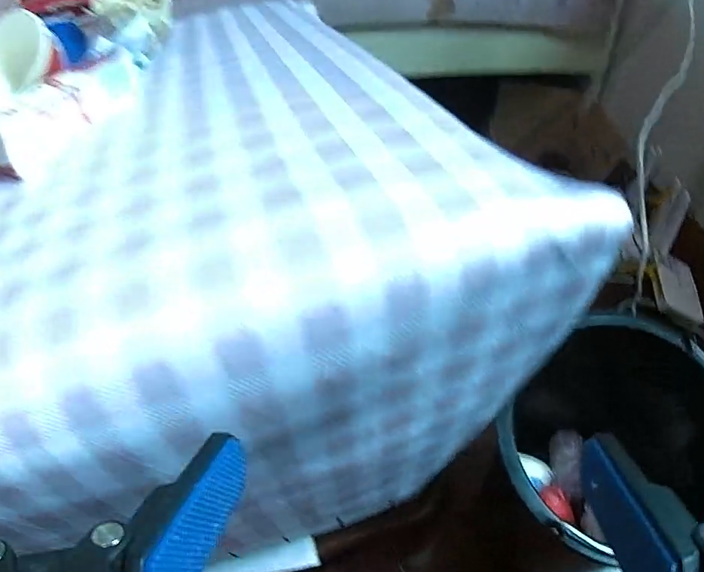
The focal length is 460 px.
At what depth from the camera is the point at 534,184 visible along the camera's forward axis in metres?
0.182

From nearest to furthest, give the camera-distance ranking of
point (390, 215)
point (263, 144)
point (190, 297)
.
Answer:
point (190, 297)
point (390, 215)
point (263, 144)

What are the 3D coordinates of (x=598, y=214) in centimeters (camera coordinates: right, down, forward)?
(10.5, -3.2, 17.6)

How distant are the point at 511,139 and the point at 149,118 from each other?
2.872 feet

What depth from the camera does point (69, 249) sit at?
0.168m

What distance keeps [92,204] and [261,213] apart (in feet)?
0.302

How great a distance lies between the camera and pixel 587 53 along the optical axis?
2.672ft

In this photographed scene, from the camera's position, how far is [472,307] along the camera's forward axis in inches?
6.79

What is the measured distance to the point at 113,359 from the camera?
0.441ft

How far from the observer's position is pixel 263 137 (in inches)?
8.51

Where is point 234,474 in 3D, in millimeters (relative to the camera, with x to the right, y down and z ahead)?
(-31, 48, 109)

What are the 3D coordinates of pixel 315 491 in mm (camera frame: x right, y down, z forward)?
(-23, 116, 245)

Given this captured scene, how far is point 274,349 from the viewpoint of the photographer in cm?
14.9

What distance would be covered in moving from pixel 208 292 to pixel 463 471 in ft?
1.554

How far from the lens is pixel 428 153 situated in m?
0.194

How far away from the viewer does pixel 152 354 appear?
0.137 metres

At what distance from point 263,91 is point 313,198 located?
0.129 m

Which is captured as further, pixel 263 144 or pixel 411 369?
pixel 263 144

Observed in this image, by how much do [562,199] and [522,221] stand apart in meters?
0.028

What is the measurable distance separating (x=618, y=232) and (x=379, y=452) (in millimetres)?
166

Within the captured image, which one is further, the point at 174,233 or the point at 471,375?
the point at 471,375

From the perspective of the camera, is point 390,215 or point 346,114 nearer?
point 390,215

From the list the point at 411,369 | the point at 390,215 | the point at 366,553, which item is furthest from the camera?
the point at 366,553
